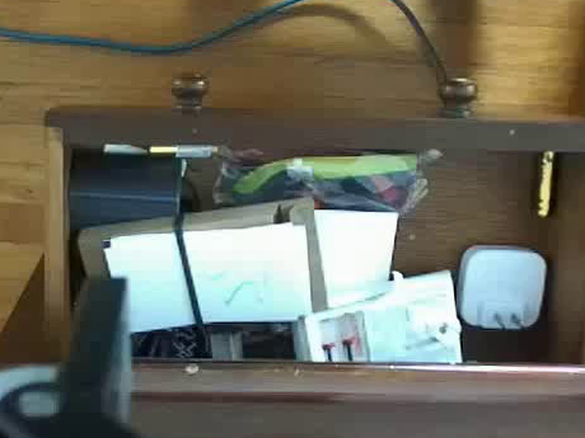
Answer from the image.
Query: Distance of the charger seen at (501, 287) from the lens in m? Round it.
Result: The camera is separated from the charger seen at (501, 287) by 0.7 metres.
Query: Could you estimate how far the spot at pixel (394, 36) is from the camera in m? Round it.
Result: The spot at pixel (394, 36) is at a depth of 1.2 metres.
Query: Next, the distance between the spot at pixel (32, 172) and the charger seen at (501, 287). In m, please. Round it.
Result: The spot at pixel (32, 172) and the charger seen at (501, 287) are 0.7 metres apart.
